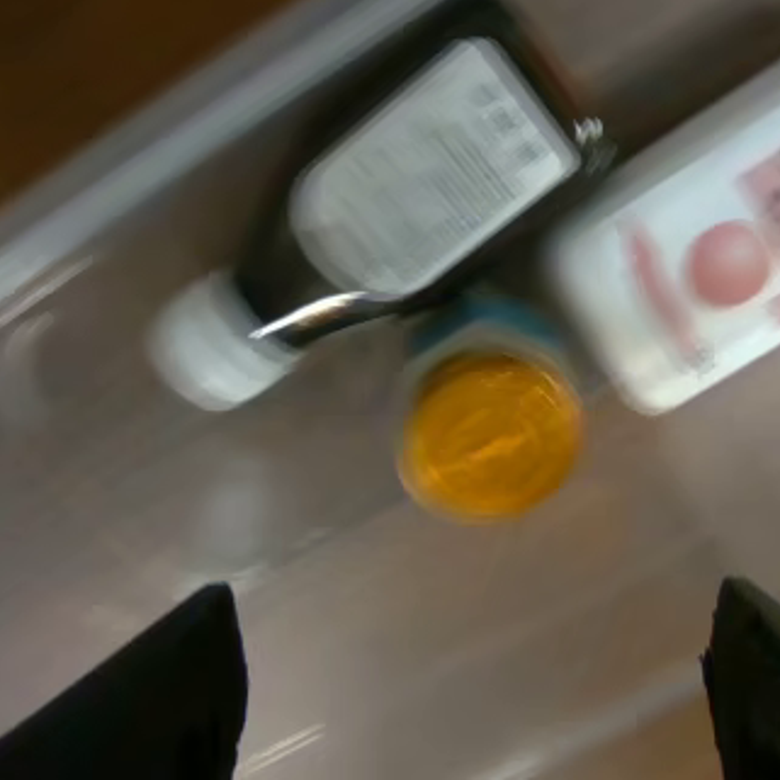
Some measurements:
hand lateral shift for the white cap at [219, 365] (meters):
left by 0.062
